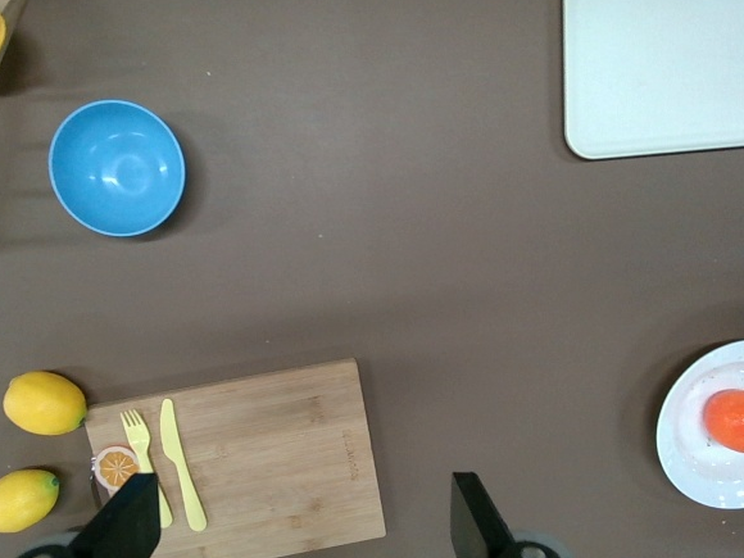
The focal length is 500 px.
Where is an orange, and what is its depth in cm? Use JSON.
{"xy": [725, 405], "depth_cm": 61.2}
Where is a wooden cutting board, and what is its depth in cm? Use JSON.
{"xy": [277, 441], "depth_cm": 59.8}
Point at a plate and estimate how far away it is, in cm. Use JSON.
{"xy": [706, 470], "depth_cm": 64.4}
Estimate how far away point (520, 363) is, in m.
0.615
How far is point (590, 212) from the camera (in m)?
0.588
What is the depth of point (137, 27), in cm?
52.9
